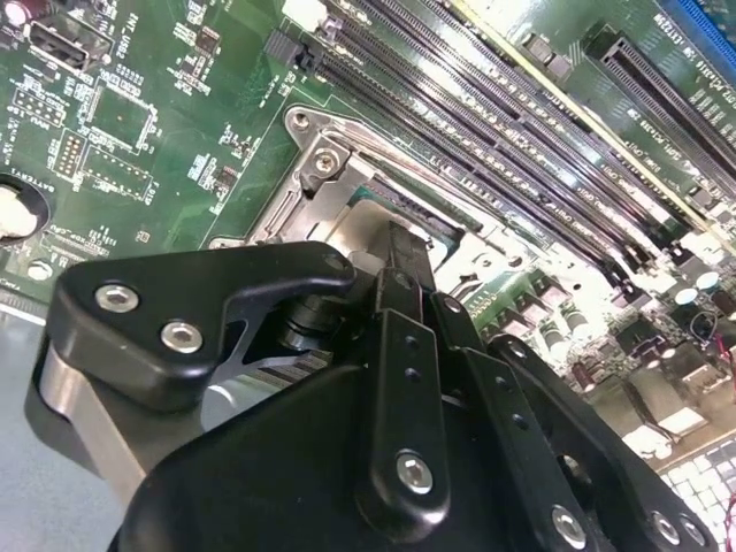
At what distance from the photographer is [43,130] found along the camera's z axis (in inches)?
5.50

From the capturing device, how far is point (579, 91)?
139mm

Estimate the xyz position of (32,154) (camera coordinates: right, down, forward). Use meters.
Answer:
(-0.107, -0.038, 0.144)

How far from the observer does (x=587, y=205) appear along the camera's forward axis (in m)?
0.16

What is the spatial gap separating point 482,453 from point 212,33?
12.6cm

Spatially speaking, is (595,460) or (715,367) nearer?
(595,460)

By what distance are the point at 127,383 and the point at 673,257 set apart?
6.82 inches

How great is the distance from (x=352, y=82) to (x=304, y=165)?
2.9 cm

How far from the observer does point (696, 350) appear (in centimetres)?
20.1

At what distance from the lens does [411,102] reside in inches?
5.38

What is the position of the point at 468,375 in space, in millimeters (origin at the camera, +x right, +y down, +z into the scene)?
(21, 21, 95)

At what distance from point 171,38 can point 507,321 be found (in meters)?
0.16

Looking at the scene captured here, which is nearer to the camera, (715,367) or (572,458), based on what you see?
(572,458)

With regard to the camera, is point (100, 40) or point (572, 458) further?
point (100, 40)

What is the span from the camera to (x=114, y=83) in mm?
132

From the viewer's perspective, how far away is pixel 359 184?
14.7 centimetres

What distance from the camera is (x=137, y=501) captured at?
53 mm

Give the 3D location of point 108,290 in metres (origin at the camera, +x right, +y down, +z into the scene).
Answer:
(-0.041, 0.003, 0.072)

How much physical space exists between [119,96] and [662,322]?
22.8 cm

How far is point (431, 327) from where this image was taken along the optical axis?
0.382ft

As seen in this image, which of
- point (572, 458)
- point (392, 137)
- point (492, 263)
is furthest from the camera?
point (492, 263)

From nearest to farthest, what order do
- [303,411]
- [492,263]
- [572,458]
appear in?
[303,411]
[572,458]
[492,263]

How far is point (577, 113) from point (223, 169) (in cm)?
11.5
